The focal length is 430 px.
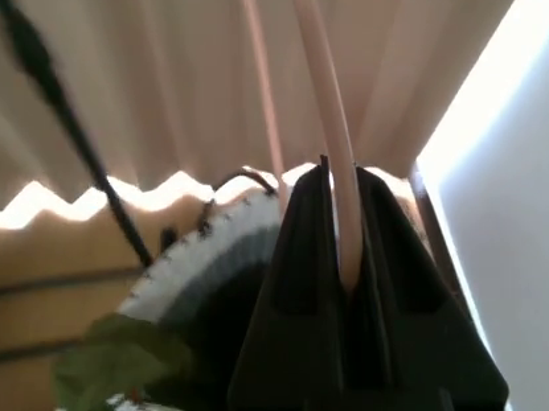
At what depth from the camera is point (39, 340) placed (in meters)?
0.95

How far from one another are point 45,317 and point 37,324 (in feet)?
0.07

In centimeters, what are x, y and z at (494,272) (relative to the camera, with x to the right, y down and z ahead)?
(48.5, 14.9, 91.2)

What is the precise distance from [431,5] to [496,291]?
0.61 meters

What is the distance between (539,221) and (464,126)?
0.845 feet

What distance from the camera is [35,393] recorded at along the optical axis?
0.91 metres

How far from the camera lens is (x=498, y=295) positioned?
909 millimetres

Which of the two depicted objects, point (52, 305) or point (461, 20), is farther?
point (52, 305)

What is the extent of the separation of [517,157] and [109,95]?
0.81 m

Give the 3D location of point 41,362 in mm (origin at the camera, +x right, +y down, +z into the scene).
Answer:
(-486, 330, 936)

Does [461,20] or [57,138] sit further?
[57,138]

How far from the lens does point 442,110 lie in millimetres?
911

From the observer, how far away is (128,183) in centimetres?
111.0

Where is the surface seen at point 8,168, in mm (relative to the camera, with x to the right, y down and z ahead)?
(-583, -82, 982)

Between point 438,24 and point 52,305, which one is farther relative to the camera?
point 52,305

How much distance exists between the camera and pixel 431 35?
73.8 cm

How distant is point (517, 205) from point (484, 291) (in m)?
0.24

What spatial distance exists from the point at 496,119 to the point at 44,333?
104.3cm

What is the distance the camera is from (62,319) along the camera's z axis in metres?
0.97

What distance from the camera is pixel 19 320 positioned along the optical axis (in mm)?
956

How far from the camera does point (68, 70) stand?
79.9 cm
